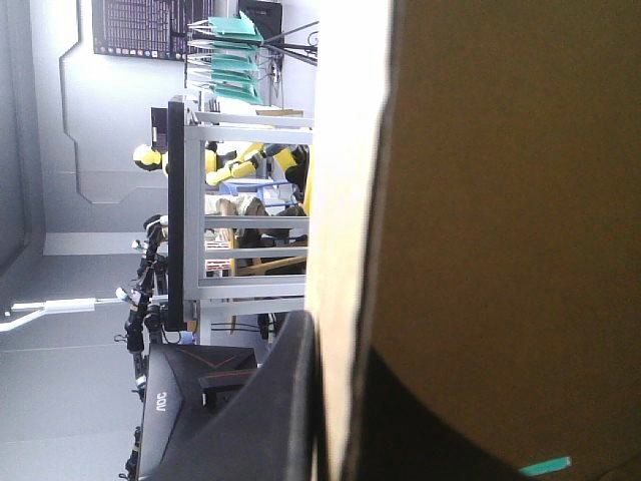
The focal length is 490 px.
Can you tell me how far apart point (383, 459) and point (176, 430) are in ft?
5.704

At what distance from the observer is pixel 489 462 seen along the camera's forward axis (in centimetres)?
6.1

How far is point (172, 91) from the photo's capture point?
19.275 ft

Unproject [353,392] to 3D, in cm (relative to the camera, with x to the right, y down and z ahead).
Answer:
(0.6, 2.8, 8.0)

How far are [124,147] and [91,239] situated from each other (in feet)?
3.997

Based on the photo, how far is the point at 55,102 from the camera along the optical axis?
18.473 ft

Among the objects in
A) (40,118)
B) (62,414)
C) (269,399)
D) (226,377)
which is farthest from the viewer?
(40,118)

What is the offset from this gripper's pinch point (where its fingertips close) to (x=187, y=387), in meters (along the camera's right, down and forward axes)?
(-0.461, 0.580, 1.656)

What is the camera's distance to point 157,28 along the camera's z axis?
221.48 inches

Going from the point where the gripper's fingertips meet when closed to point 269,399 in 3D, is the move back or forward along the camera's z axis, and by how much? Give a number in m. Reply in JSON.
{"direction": "back", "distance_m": 0.041}

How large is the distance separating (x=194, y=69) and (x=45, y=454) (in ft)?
9.765

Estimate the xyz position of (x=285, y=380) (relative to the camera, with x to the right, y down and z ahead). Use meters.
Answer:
(-0.005, 0.028, 0.084)

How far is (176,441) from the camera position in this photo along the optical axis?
1564 mm

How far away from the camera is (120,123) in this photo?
583.4cm

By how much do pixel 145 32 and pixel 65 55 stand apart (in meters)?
0.905

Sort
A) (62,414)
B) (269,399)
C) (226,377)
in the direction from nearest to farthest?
(269,399) < (226,377) < (62,414)

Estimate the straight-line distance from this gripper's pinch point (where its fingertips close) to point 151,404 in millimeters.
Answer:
1779

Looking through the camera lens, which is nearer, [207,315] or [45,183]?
[207,315]

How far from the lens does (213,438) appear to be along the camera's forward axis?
6.8 centimetres

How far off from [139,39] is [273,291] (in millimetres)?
4420

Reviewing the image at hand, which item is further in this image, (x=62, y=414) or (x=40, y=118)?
(x=40, y=118)

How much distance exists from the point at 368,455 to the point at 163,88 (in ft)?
20.605

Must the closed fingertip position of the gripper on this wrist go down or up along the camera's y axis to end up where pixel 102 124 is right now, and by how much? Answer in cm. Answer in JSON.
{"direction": "up", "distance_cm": 109.0}

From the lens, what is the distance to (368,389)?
0.265 ft

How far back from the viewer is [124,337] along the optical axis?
87.81 inches

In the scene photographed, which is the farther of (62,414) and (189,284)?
(62,414)

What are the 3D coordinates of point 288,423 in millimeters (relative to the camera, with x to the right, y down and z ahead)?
(-4, 30, 72)
